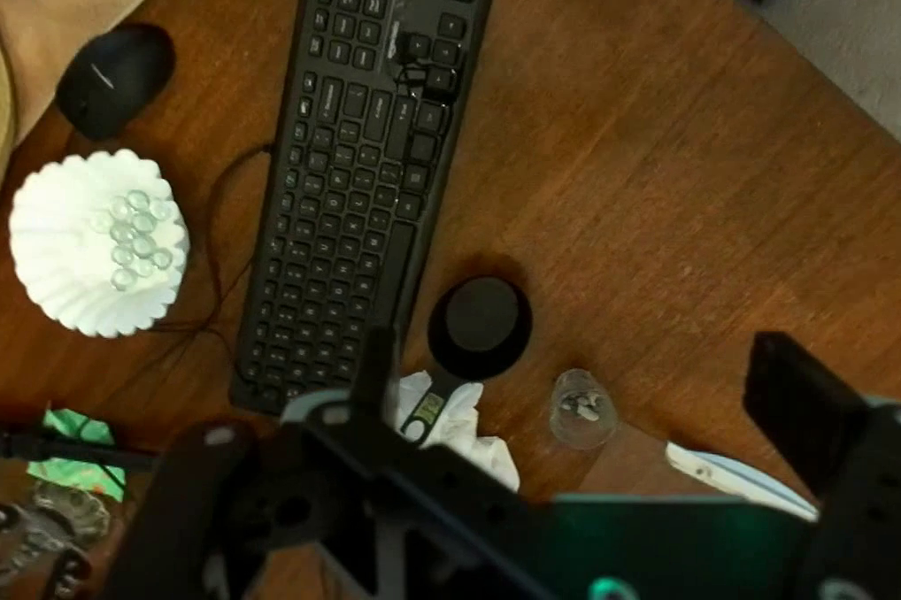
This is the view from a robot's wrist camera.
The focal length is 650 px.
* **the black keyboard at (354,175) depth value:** 0.508 m
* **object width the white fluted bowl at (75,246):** 0.141 m
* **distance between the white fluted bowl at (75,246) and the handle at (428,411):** 0.331 m
